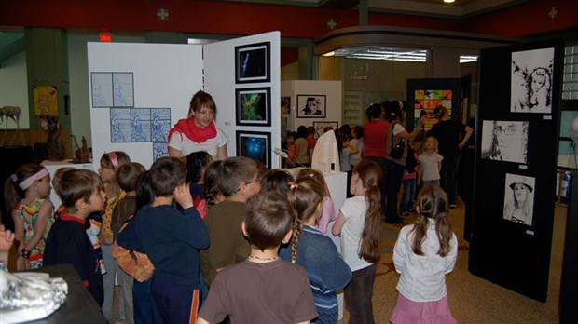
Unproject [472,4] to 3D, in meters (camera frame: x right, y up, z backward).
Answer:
(3.97, 3.43, -9.80)

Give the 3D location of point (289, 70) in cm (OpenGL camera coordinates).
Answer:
(1, 214, -1050)

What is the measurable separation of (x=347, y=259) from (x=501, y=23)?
328 inches

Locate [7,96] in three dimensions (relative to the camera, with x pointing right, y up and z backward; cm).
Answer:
(-702, 164, -1127)

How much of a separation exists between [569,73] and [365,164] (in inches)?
266

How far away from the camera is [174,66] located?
4.58 metres

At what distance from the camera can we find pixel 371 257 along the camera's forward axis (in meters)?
2.72

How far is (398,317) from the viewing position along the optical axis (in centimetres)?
268

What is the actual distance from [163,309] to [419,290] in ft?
4.65

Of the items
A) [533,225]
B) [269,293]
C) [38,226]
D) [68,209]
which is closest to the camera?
[269,293]

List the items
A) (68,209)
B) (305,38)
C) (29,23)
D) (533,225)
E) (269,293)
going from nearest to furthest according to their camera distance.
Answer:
1. (269,293)
2. (68,209)
3. (533,225)
4. (29,23)
5. (305,38)

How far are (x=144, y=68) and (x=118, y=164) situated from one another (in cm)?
160

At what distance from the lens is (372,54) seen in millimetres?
8367

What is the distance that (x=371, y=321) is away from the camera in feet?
9.41

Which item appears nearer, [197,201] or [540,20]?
[197,201]

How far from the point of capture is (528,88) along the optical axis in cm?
372

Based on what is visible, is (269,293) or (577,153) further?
(577,153)

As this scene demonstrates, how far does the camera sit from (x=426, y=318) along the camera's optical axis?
2.58 m

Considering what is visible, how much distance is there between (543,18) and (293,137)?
17.0 feet

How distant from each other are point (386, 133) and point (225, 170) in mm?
3913

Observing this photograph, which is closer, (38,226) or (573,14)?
(38,226)

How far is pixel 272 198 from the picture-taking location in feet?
5.66

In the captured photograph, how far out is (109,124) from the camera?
15.1 feet
